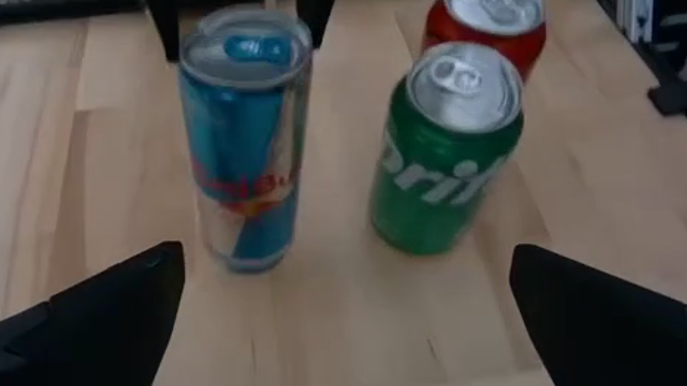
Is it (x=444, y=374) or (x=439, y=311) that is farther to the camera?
(x=439, y=311)

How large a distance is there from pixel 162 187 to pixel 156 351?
0.254m

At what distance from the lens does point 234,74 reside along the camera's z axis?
0.171 meters

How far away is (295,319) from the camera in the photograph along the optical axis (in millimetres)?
281

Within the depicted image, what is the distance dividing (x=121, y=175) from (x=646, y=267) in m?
0.355

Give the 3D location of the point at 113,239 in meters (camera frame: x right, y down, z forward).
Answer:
(-0.150, 0.031, 0.301)

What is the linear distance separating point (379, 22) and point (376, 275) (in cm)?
24.3

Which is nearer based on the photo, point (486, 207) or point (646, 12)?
point (486, 207)

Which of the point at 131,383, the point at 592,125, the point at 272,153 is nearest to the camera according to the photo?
the point at 131,383

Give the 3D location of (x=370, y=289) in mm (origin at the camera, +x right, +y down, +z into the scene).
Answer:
(16, 59, 293)

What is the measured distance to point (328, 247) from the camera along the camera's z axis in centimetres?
30.7

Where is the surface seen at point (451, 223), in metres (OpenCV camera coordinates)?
(0.059, 0.017, 0.267)

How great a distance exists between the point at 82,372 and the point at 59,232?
28.1 centimetres

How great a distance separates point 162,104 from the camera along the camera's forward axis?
0.364m

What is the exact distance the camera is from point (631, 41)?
17.00 inches

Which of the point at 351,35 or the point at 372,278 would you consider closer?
the point at 372,278

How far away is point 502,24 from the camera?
24.8 centimetres

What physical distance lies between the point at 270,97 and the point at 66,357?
5.07 inches

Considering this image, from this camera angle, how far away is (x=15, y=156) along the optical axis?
331 mm

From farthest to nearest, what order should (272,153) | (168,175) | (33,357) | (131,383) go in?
1. (168,175)
2. (272,153)
3. (131,383)
4. (33,357)

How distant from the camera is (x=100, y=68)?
1.254 feet

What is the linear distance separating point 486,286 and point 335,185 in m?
0.117

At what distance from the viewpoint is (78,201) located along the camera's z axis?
314mm
